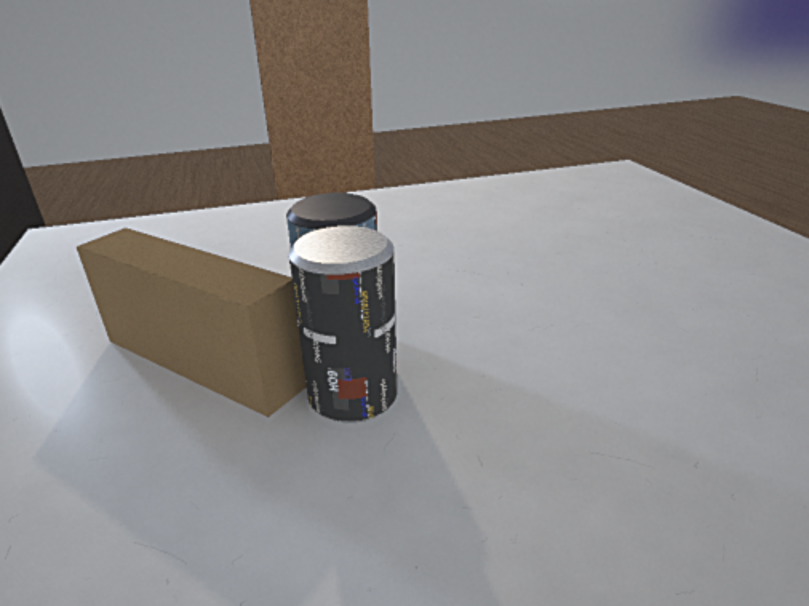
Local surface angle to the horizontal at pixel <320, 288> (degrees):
90°
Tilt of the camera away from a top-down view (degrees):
61°
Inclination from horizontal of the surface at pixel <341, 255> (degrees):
1°
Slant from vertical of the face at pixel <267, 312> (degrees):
0°
